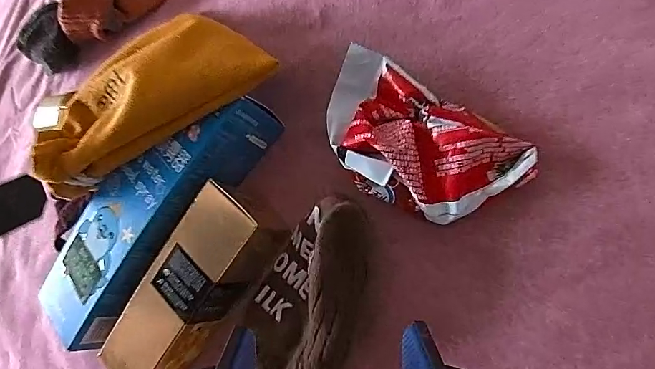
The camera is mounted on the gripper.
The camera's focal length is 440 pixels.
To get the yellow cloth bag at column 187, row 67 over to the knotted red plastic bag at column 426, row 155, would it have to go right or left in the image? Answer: Right.
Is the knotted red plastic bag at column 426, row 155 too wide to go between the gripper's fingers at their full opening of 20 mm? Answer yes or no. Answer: Yes.
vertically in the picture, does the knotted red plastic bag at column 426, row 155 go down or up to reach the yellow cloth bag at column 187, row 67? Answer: Up.
